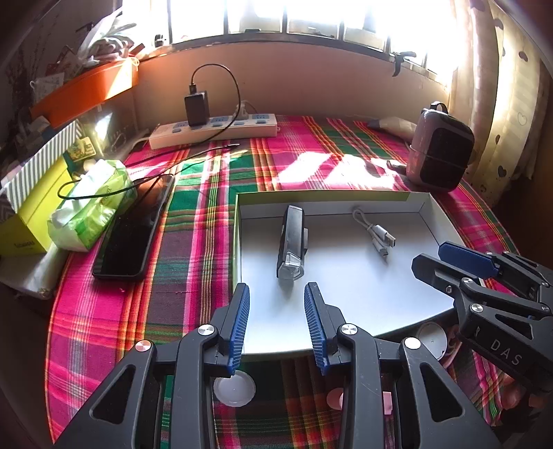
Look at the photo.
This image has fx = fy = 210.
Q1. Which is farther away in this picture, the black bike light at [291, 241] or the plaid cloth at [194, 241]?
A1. The plaid cloth lies farther out.

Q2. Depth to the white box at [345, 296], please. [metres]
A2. That's 0.171 m.

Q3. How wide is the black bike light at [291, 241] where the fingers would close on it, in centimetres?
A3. Approximately 2.3 cm.

